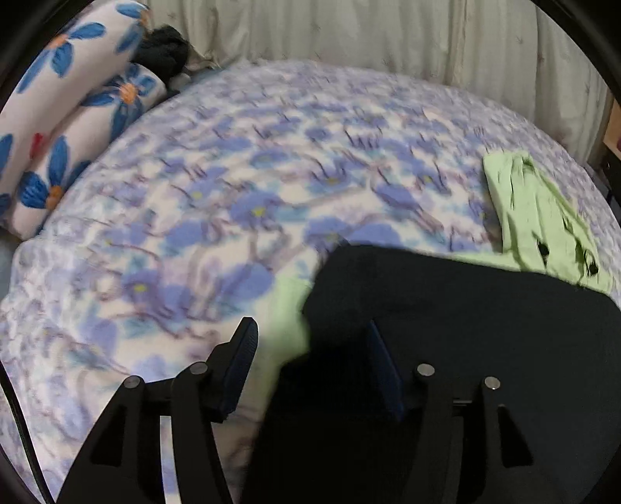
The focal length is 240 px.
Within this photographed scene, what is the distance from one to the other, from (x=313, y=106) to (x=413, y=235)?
308 millimetres

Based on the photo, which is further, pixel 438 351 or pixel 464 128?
pixel 464 128

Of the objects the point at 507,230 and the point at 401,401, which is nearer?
the point at 401,401

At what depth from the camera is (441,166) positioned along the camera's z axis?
251 mm

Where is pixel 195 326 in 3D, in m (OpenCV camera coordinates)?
(-0.080, 0.044, 0.151)

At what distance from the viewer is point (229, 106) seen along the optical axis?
1.216ft

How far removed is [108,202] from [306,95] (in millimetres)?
398

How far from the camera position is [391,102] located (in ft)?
1.242

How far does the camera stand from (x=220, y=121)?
1.096ft

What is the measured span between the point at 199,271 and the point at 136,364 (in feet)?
0.299

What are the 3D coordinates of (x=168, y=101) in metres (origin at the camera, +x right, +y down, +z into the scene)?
(-0.387, -0.446, 0.460)

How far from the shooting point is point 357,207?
0.214m

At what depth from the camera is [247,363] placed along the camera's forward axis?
0.098 metres

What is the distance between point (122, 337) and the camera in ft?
0.447

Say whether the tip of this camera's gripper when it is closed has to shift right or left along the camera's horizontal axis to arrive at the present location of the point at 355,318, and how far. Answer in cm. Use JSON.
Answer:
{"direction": "right", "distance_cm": 2.7}

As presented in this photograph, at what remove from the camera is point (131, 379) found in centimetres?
6.0

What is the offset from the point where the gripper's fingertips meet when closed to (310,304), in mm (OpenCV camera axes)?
(1, -10, 9)

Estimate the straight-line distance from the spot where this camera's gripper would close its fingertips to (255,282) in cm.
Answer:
6.2

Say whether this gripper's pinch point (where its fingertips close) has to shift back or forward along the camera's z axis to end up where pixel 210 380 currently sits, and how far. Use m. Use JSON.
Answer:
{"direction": "back", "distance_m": 0.061}

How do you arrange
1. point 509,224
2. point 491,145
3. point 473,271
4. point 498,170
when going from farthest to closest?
point 491,145 > point 498,170 > point 509,224 > point 473,271

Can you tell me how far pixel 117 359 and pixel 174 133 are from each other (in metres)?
0.372

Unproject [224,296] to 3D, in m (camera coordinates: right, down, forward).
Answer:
(-0.062, 0.025, 0.167)

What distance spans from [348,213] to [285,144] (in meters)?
0.146

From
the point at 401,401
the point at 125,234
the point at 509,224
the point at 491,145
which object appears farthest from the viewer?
the point at 491,145

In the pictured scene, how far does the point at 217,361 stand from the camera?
7.9 cm

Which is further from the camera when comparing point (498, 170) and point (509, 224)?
point (498, 170)

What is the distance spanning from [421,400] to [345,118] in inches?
14.89
